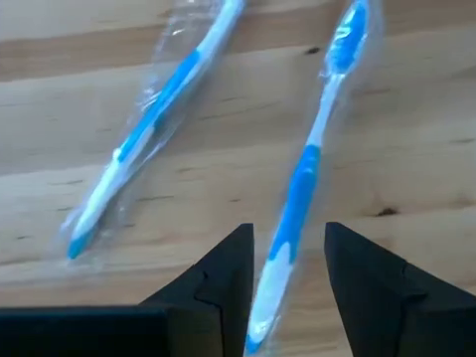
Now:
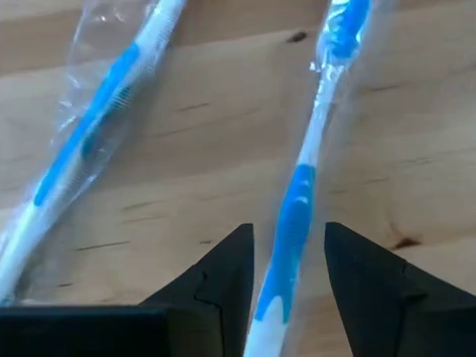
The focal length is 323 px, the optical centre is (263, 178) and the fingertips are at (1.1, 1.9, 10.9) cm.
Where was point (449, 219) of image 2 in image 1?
[422, 195]
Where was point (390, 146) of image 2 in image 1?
[379, 135]
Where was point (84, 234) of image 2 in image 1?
[148, 188]
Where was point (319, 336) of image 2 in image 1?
[315, 281]
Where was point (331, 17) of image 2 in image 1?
[336, 39]
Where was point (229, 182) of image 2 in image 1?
[256, 155]
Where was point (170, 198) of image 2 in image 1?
[213, 165]
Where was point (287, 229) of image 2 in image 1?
[296, 193]
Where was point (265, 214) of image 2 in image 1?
[281, 180]
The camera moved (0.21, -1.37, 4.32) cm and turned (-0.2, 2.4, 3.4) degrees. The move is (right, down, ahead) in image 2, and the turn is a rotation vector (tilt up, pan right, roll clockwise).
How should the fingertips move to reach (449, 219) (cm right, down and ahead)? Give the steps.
Same point in image 1: (422, 195)
Lens distortion: small
Without the rotation = (422, 195) rotated by (0.2, -2.4, -3.4) degrees = (406, 185)
Shift in x = 406 - 449 = -43 px
Pixels from centre = 406 - 263 = 143 px
Depth = (focal length * move right - pixels from centre * move ahead) / shift = (323 * 0.21 - 143 * 4.32) / (-43) = (67.83 - 617.76) / (-43) = -549.93 / (-43) = 12.8 cm
Right of the camera = (x - centre x) * depth / focal length = (449 - 263) * 12.8 / 323 = 7.4 cm
Down from the camera = (y - centre y) * depth / focal length = (219 - 178) * 12.8 / 323 = 1.6 cm
Offset = (right, down, depth) - fingertips = (7.4, 1.6, 12.8) - (1.1, 1.9, 10.9) = (6.3, -0.3, 1.9) cm
Between the fingers? no
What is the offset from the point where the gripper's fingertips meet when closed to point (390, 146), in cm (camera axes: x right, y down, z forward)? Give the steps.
Same point in image 1: (379, 135)
Lens distortion: small
Without the rotation = (379, 135) rotated by (0.2, -2.4, -3.4) degrees = (361, 128)
Shift in x = 361 - 390 = -29 px
Pixels from centre = 361 - 263 = 98 px
Depth = (focal length * move right - pixels from centre * move ahead) / shift = (323 * 0.21 - 98 * 4.32) / (-29) = (67.83 - 423.36) / (-29) = -355.53 / (-29) = 12.3 cm
Right of the camera = (x - centre x) * depth / focal length = (390 - 263) * 12.3 / 323 = 4.8 cm
Down from the camera = (y - centre y) * depth / focal length = (146 - 178) * 12.3 / 323 = -1.2 cm
Offset = (right, down, depth) - fingertips = (4.8, -1.2, 12.3) - (1.1, 1.9, 10.9) = (3.7, -3.1, 1.4) cm
Between the fingers? no
